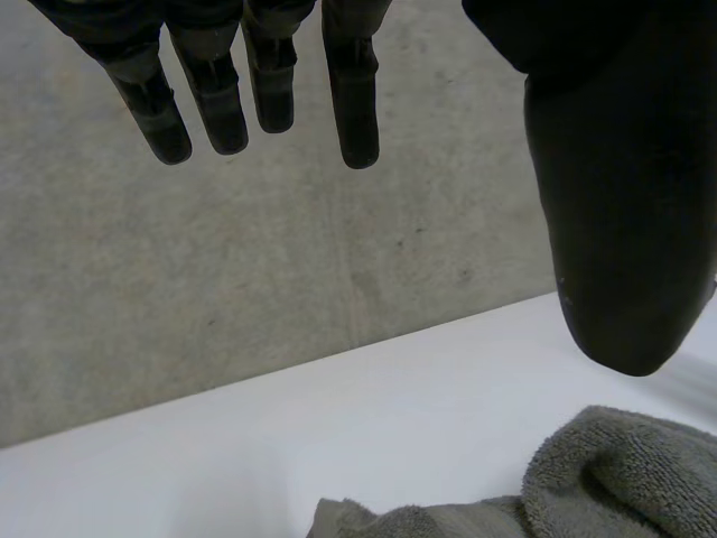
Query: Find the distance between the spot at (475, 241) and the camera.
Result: 756 mm.
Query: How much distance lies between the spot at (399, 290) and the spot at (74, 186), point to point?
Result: 482 mm.
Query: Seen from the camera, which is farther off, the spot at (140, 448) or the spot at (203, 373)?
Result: The spot at (203, 373).
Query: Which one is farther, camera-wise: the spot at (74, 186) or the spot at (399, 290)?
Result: The spot at (399, 290).
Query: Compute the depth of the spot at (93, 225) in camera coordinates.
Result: 568 mm.
